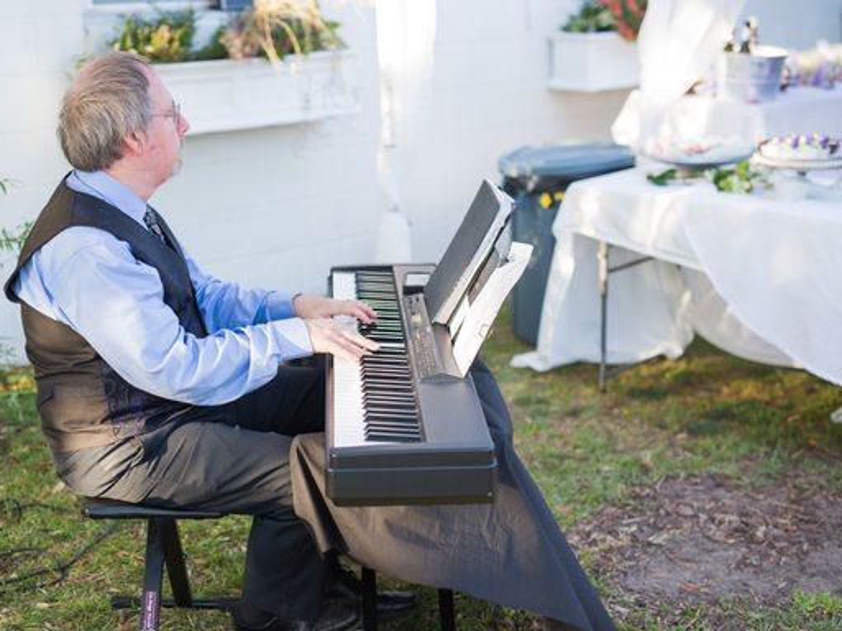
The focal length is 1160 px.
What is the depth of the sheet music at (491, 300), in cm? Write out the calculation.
Opposite edges: (529, 244), (458, 370)
Physical span ≈ 29.7 cm
Span in the image = √((529 − 458)² + (370 − 244)²) = 145 px
Distance from the camera = focal length × physical span / span in the image = 1160 × 29.7 / 145 = 237.6 cm
